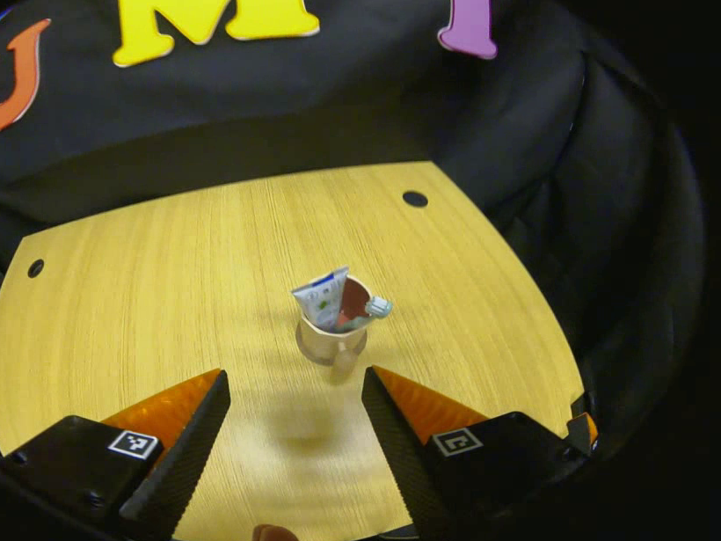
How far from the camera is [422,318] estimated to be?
0.358 meters

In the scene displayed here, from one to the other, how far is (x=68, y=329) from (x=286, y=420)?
0.343m

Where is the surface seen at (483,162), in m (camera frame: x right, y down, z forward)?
(0.249, -0.228, 0.473)

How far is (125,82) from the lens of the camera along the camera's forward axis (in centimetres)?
18.1

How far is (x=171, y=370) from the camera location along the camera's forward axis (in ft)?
0.804

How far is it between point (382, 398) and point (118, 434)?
4.33 inches

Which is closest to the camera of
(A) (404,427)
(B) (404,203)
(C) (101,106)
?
(A) (404,427)

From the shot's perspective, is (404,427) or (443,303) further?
(443,303)

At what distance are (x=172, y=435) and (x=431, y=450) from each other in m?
0.087

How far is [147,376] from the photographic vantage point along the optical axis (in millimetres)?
232

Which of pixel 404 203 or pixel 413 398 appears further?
pixel 404 203

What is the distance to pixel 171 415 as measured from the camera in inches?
3.08

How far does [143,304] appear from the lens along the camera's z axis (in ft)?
0.940

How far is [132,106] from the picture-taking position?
215mm

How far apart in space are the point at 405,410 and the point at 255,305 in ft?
0.874

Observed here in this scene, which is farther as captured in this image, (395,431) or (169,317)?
(169,317)

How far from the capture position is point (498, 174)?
1.586ft

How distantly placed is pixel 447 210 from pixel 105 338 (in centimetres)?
58.2

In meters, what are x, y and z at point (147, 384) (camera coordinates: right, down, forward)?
(-0.232, 0.155, 0.227)

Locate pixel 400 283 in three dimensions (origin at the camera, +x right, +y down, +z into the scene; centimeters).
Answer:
(5.5, 2.0, 38.0)

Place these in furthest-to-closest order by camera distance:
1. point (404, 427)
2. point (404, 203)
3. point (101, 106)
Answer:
point (404, 203) > point (101, 106) > point (404, 427)

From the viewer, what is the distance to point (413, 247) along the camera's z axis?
419mm

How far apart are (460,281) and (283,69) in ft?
1.361
